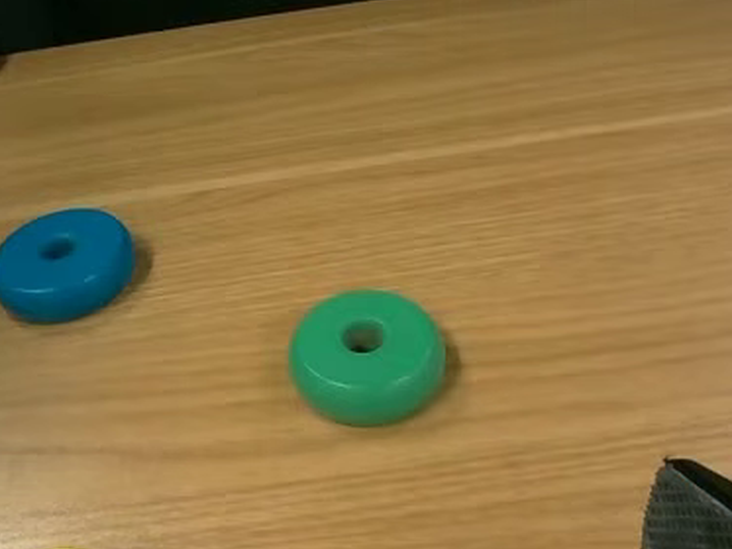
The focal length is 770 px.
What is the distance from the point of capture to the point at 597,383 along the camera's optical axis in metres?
0.294

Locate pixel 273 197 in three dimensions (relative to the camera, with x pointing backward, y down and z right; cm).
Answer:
(-39.7, -4.1, -4.9)

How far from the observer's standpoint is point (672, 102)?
17.45 inches

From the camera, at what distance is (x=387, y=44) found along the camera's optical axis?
0.529 metres

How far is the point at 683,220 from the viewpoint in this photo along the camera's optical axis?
1.192 feet

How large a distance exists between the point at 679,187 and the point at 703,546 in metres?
0.323

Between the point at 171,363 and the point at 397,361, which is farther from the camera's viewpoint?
the point at 171,363

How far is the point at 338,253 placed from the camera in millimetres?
358

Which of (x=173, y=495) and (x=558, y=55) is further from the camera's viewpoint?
(x=558, y=55)

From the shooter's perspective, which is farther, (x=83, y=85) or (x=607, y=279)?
(x=83, y=85)

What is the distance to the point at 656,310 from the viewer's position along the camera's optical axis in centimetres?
32.0

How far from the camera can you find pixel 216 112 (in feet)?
1.542

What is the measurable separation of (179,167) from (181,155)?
1.4cm

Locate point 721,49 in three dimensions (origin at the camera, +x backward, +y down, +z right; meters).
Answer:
(-0.487, -0.140, 0.218)

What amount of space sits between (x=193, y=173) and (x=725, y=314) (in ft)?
0.877

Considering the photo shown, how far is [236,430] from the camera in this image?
0.284 metres

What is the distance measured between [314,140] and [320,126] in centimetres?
1.6

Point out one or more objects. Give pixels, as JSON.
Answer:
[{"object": "dark blue ring", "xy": [28, 277]}]
